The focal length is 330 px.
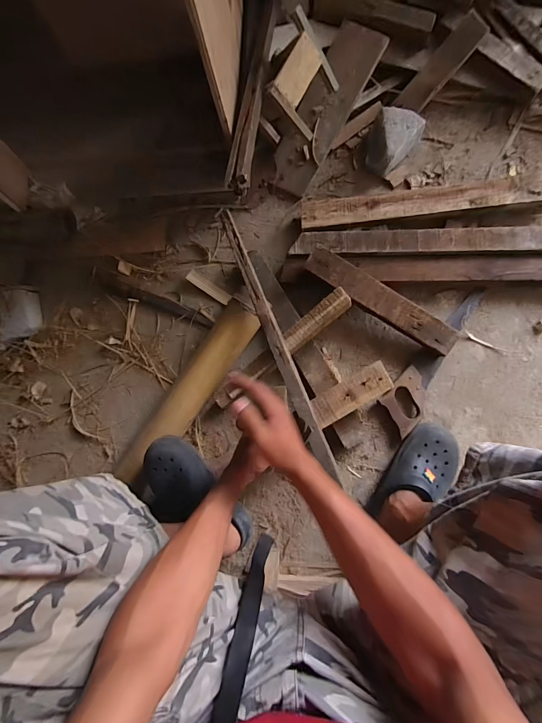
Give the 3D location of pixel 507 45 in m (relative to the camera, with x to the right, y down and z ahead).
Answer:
(0.552, -0.736, 0.763)

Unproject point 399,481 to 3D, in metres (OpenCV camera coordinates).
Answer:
(0.258, 0.239, 0.654)

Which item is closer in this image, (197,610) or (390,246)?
(197,610)

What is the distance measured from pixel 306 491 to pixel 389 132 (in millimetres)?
820

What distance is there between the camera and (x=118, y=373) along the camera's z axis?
81.0cm

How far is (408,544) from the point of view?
0.44 m

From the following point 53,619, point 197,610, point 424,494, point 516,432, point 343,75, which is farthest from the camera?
point 343,75

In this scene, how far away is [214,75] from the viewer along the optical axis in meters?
0.56

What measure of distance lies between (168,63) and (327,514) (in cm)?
109.2

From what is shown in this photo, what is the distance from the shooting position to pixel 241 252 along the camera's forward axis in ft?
2.32

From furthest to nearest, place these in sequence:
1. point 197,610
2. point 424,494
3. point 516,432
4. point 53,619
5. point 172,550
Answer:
point 516,432
point 424,494
point 172,550
point 197,610
point 53,619

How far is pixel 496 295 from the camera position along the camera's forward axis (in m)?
0.75

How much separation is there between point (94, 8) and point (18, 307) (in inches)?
28.62

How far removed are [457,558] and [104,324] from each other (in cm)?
84.0

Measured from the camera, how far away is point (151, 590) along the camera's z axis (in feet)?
1.14

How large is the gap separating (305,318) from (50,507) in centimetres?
52.0

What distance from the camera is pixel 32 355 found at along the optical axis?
2.700ft

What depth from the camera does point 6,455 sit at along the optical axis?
0.79m

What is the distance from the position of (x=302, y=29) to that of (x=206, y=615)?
1.06 metres

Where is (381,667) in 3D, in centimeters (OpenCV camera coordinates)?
(12.0, 33.0, 35.3)

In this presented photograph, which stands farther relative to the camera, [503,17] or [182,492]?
[503,17]

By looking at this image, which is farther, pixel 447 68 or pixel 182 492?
pixel 447 68

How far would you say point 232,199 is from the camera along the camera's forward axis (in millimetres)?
858
